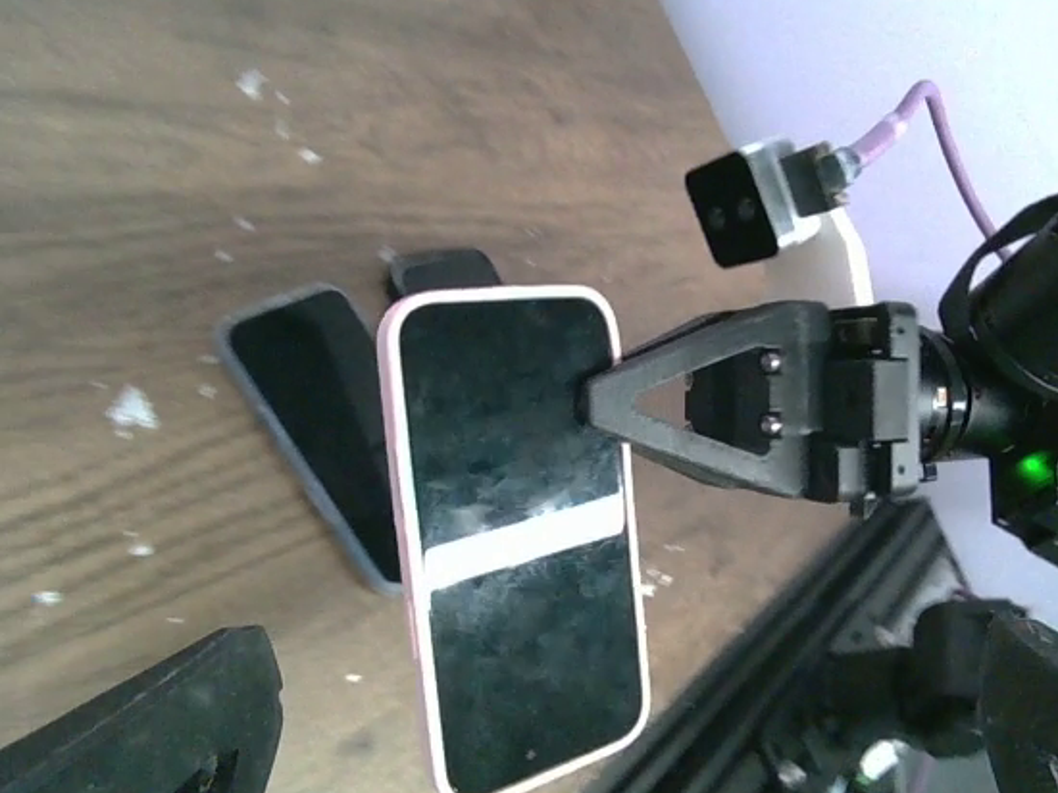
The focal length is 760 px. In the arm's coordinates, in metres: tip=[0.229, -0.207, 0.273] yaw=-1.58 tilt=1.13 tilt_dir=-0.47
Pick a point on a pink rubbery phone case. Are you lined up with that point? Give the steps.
Pink rubbery phone case: pixel (416, 597)
Going straight down, the gripper lands at: (113, 762)
Error right in the picture ≈ 0.033 m
Error up in the picture ≈ 0.036 m
Picture right, in the arm's axes = (cos(yaw), sin(yaw)) = (cos(-1.58), sin(-1.58)) = (-0.009, -1.000)
Picture up, in the arm's axes = (-sin(yaw), cos(yaw)) = (1.000, -0.009)
Move = error right × picture right + error up × picture up = 0.033 × (-0.009, -1.000) + 0.036 × (1.000, -0.009) = (0.036, -0.033) m
Target = tip + move = (0.229, -0.207) + (0.036, -0.033) = (0.265, -0.240) m
Distance to move = √(0.036² + (-0.033)²) = 0.049 m
Lined up (within 0.02 m)? 0.049 ≥ 0.02, so no
